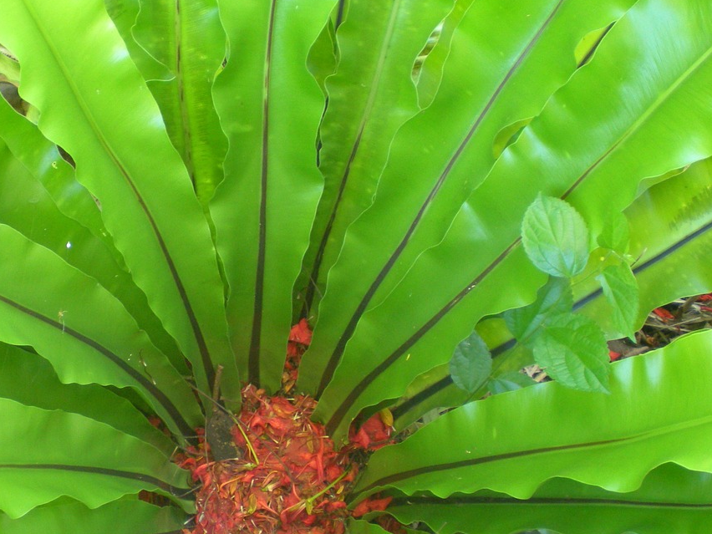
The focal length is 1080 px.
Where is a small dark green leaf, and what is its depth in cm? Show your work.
Pixel: (556, 236)
Endpoints: (537, 196), (572, 275)
Size in the image = √((572 − 537)² + (275 − 196)²) = 86 px
Actual size ≈ 7.0 cm
Depth = focal length × actual size ÷ size in the image = 1080 × 7.0 ÷ 86 = 87.9 cm
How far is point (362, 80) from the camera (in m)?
1.08
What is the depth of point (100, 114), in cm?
96.9
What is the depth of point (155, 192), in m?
1.02
